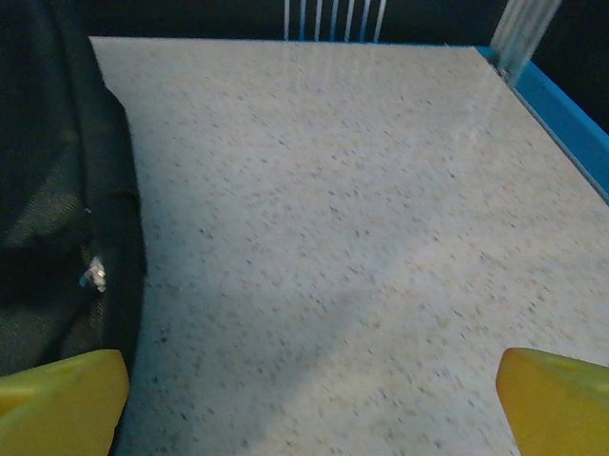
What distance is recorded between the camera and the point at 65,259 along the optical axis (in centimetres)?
14.5

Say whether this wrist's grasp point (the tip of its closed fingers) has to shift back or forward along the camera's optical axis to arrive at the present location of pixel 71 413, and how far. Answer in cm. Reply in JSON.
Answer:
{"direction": "back", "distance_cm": 1.9}

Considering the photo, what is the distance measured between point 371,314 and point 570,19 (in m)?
0.417

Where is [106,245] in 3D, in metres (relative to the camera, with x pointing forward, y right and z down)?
(0.139, -0.075, 0.005)

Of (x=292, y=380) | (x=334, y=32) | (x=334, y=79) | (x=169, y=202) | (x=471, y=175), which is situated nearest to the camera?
(x=292, y=380)

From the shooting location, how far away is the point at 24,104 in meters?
0.184

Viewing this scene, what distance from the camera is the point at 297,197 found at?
0.261 meters

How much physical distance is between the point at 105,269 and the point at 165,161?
0.521ft

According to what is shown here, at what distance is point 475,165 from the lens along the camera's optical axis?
299 mm

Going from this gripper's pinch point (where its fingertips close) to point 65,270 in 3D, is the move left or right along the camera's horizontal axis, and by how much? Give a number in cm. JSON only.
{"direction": "left", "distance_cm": 9.5}

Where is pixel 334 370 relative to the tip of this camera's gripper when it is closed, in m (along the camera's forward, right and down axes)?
(0.092, 0.013, 0.035)

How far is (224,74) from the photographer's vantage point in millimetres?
362

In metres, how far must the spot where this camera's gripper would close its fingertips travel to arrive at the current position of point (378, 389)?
0.103

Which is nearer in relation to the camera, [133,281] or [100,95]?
[133,281]

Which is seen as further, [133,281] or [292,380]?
[292,380]

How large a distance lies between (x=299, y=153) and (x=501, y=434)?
220 millimetres

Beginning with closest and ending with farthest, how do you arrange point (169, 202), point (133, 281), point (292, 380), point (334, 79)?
point (133, 281), point (292, 380), point (169, 202), point (334, 79)

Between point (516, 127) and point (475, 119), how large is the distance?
0.038 meters

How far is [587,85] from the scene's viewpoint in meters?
0.381

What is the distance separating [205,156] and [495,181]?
22.4cm

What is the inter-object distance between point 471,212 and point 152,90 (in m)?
0.290

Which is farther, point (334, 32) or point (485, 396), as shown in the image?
point (334, 32)

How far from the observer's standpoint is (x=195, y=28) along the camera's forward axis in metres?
0.425

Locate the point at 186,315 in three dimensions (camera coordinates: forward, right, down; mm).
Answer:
(198, -64, 45)

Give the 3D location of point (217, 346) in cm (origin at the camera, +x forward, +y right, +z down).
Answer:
(18.9, -4.5, 5.8)

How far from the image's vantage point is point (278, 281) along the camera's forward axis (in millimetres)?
216

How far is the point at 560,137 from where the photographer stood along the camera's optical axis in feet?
1.350
